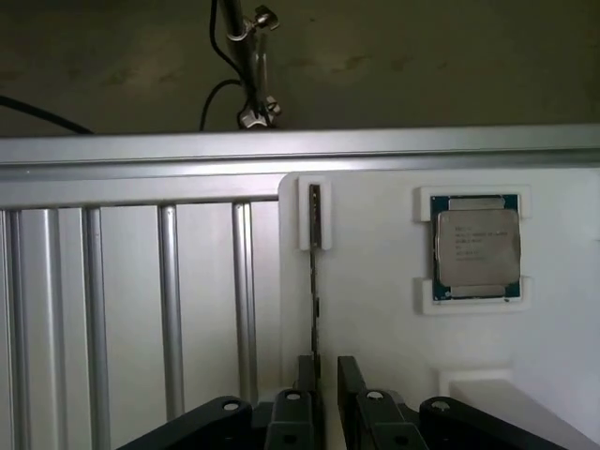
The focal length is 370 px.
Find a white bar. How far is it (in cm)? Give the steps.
Position in the image: (129, 229)
Opposite edges: (106, 328), (162, 325)
Size in the image = √((162 − 106)² + (328 − 325)²) = 56 px
Physical size ≈ 2.9 cm
Distance = focal length × physical size ÷ size in the image = 370 × 2.9 ÷ 56 = 19.2 cm
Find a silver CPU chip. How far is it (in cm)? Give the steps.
Position in the image: (478, 241)
Opposite edges: (477, 209), (477, 293)
Size in the image = 293 − 209 = 84 px
Physical size ≈ 4.2 cm
Distance = focal length × physical size ÷ size in the image = 370 × 4.2 ÷ 84 = 18.5 cm
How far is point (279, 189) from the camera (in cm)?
19.5
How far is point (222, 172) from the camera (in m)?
0.199
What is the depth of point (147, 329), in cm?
19.6
